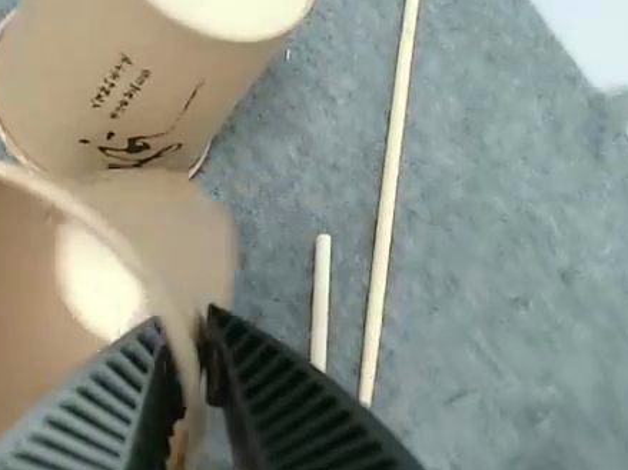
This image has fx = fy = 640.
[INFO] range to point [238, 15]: 0.13m.
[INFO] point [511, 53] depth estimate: 0.33m.
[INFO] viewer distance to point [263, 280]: 0.22m.
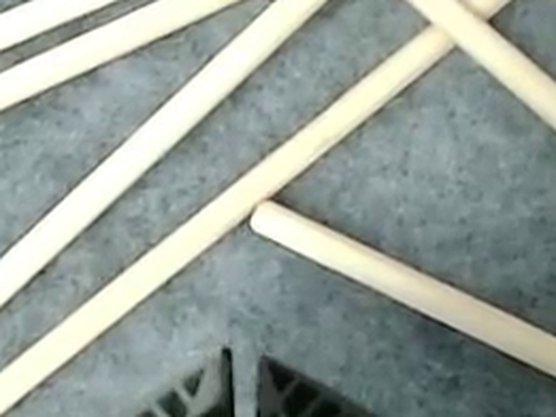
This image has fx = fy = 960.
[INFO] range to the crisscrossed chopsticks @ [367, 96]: 0.16m.
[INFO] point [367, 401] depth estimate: 0.16m.
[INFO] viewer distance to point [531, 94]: 0.16m.
